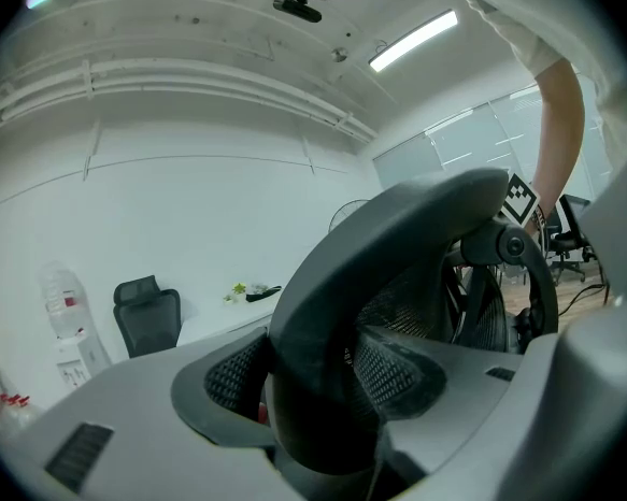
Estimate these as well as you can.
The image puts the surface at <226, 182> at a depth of 1.48 metres.
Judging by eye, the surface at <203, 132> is 1.38 metres from the camera.
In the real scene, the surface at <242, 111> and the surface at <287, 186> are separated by 1.35 metres, point to point.
